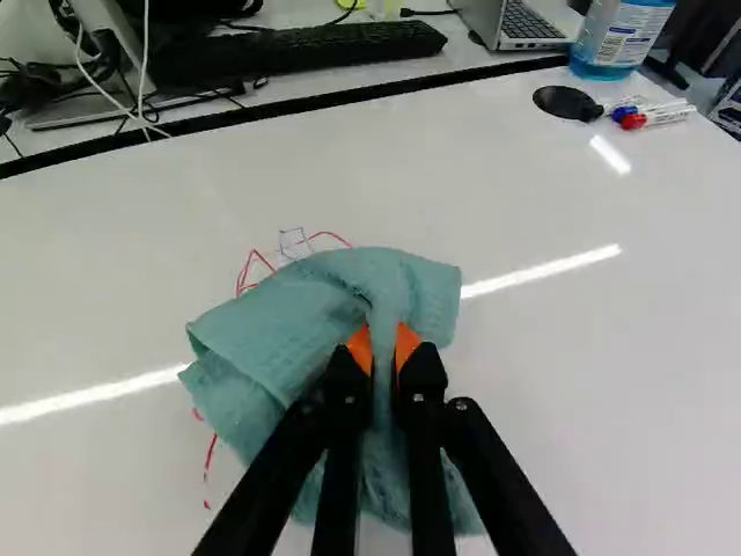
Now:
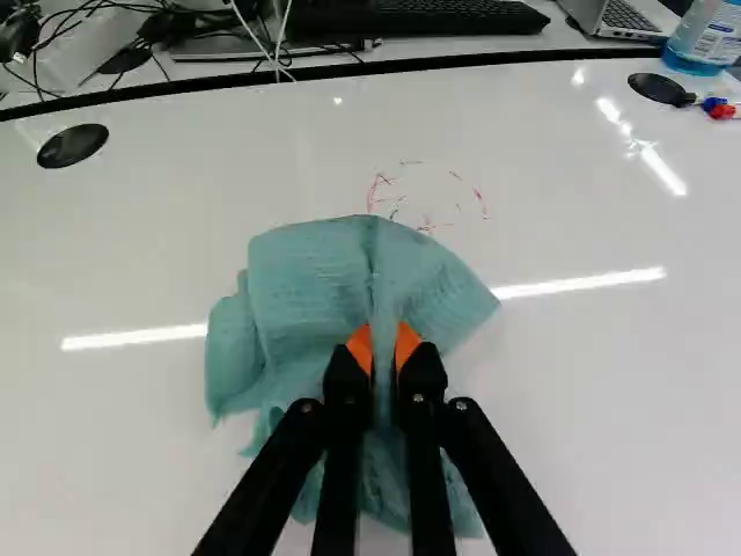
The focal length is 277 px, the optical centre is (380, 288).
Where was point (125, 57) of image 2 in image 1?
out of view
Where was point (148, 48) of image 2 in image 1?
[9, 116]
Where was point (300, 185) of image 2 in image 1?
[156, 281]
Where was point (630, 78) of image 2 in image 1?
[536, 95]
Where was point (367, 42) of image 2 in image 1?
[247, 84]
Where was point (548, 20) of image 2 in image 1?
[445, 39]
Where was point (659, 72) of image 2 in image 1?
[566, 83]
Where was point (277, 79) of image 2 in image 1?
[147, 138]
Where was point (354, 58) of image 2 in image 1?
[234, 104]
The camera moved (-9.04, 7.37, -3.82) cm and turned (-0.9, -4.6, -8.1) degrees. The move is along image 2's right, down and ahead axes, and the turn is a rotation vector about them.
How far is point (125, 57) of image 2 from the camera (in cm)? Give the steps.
In image 1: out of view, so can't triangulate
Depth by eye ~ 43.0 cm
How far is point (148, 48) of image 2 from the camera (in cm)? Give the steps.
In image 1: (9, 116)
Lens distortion: too large to triangulate
Depth by eye ~ 44.4 cm
